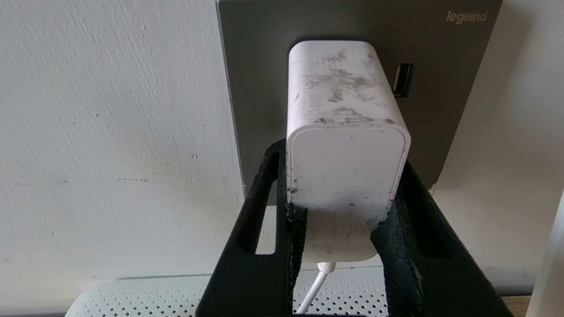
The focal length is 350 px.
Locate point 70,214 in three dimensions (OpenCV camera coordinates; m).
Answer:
(-0.103, 0.028, 0.173)

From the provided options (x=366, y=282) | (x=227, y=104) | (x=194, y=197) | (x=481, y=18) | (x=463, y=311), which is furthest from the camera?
(x=366, y=282)

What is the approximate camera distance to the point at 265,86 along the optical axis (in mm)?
120

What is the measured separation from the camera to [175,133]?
0.468 ft

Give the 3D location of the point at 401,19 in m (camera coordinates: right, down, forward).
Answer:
(0.037, -0.043, 0.105)

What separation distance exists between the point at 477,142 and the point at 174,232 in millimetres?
152

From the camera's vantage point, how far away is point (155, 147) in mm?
147

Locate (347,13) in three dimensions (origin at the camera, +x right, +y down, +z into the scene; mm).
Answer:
(20, -44, 104)

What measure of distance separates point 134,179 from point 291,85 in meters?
0.096

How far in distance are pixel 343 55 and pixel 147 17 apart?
0.064 metres

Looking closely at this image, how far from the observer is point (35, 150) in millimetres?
149

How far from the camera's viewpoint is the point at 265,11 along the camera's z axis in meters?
0.104

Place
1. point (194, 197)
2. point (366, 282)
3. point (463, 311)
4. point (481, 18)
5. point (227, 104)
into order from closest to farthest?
1. point (463, 311)
2. point (481, 18)
3. point (227, 104)
4. point (194, 197)
5. point (366, 282)

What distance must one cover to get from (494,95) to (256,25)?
0.095 meters

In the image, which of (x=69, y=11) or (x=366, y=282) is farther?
(x=366, y=282)

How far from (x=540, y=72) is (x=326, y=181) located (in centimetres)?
9.9

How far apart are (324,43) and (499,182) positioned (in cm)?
11.5

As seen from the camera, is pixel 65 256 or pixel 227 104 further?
pixel 65 256

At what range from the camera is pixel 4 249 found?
18.9 cm

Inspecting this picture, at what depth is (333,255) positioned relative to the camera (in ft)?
0.370

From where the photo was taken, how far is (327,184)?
92 mm

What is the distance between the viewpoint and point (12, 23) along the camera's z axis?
117 mm

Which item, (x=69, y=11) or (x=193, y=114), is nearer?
(x=69, y=11)
